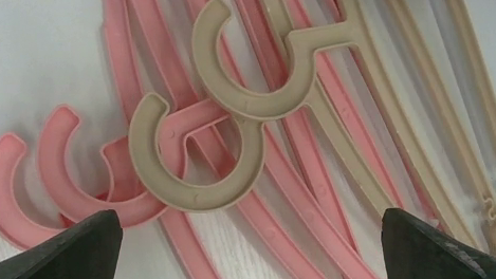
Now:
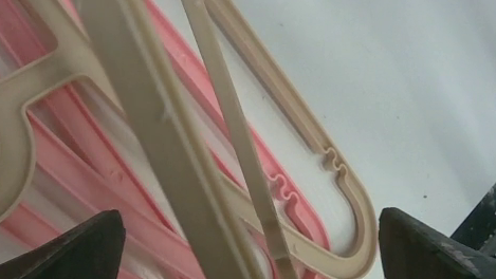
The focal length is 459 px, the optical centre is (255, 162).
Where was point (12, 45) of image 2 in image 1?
[265, 74]
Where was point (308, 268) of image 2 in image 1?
out of view
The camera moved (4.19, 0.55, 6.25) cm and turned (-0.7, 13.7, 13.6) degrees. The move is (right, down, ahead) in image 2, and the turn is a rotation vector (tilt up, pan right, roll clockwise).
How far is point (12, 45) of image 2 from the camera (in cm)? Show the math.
Same point in image 1: (265, 74)
Lens distortion: small
With the camera's turn undone = (265, 74) rotated by (0.7, -13.7, -13.6) degrees = (132, 79)
Parallax in x = 132 - 12 = 120 px
Pixels from centre = 132 - 255 = -123 px
Depth = (focal length * move right - pixels from centre * move ahead) / parallax = (459 * 4.19 - (-123) * 6.25) / 120 = (1923.21 - (-768.75)) / 120 = 2691.96 / 120 = 22.4 cm
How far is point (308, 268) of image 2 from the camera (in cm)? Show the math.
Same point in image 1: out of view, so can't triangulate
Depth: about 28.7 cm
